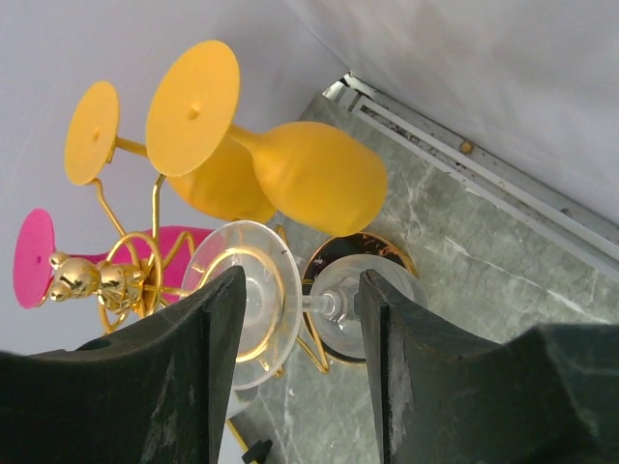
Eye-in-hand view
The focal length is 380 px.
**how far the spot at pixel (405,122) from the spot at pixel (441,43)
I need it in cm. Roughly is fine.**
25

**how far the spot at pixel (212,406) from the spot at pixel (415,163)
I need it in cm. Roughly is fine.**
40

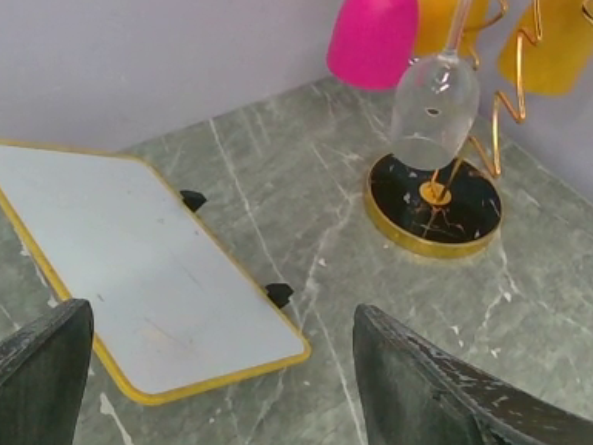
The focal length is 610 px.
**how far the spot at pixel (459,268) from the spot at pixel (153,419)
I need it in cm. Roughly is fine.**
36

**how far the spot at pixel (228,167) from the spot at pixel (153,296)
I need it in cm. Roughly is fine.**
28

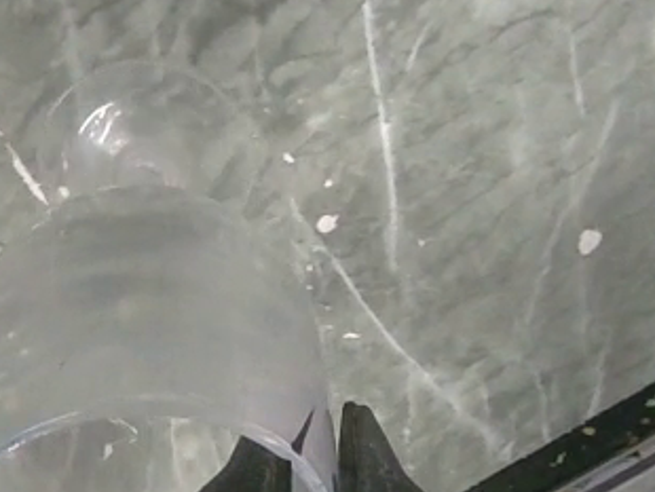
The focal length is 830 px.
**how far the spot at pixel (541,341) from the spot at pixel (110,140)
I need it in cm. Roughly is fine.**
19

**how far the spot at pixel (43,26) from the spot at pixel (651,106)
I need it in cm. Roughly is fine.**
23

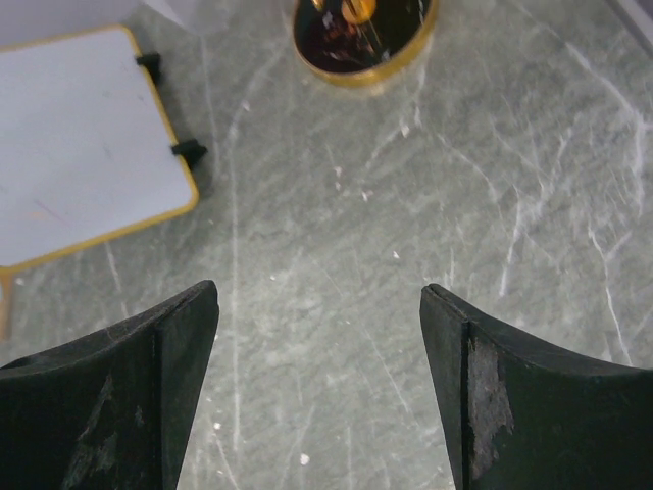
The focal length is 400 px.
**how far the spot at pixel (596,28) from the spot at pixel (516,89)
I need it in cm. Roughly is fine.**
8

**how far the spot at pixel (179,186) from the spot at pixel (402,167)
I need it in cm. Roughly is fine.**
25

